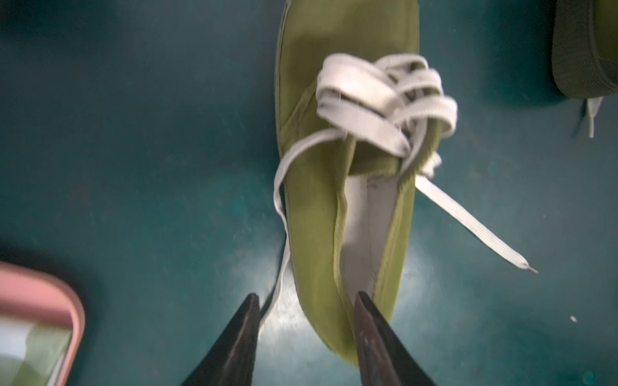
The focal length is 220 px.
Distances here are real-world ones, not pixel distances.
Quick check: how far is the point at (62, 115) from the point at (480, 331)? Approx. 15.5 in
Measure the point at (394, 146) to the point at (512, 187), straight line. Approx. 7.7 in
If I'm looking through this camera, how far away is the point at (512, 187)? Approx. 8.2 in
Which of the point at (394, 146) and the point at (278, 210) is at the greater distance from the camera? The point at (278, 210)
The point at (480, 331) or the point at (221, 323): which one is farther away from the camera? The point at (480, 331)
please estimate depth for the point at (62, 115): Approx. 5.7 in
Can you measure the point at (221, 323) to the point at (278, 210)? Approx. 3.9 in
